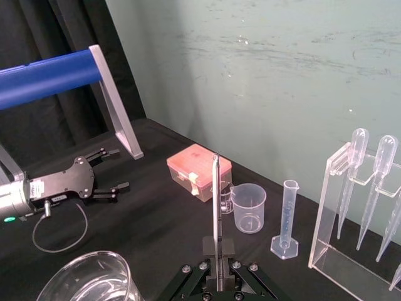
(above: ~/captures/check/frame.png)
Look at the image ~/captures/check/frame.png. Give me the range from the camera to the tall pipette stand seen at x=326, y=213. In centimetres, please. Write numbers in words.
Twenty-nine centimetres

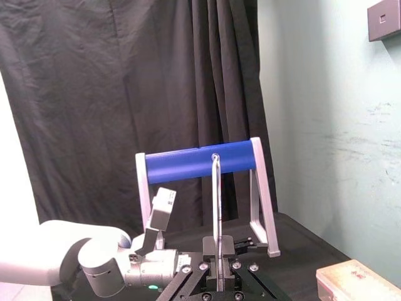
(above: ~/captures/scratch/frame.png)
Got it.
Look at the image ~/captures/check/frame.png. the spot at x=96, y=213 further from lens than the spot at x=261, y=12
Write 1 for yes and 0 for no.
0

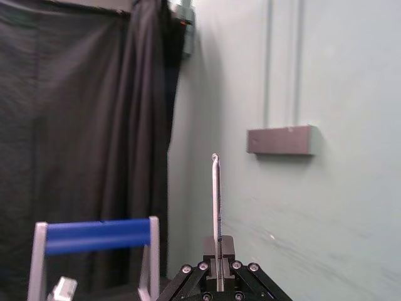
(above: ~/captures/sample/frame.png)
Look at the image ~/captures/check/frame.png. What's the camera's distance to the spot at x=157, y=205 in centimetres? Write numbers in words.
Fifty centimetres

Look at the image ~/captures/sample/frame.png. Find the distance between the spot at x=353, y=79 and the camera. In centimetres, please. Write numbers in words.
Sixty-four centimetres

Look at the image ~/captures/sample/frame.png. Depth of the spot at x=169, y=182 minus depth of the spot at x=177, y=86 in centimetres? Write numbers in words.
Thirty-four centimetres

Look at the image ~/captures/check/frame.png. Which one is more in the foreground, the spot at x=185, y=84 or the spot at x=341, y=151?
The spot at x=341, y=151

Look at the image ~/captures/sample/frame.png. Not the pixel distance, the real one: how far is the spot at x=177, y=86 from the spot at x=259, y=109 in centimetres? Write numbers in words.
Fifty centimetres

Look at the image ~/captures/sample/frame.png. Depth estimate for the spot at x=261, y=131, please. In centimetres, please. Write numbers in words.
Eighty-seven centimetres

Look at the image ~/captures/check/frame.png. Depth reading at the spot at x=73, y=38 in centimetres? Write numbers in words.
Eighty centimetres

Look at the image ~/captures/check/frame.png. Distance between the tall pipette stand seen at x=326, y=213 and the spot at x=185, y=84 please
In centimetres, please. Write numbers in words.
Ninety centimetres

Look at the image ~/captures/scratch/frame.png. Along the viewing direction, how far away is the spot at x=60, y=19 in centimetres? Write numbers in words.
One hundred twenty-four centimetres

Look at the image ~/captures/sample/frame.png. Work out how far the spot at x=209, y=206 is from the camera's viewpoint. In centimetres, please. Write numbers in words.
One hundred nineteen centimetres

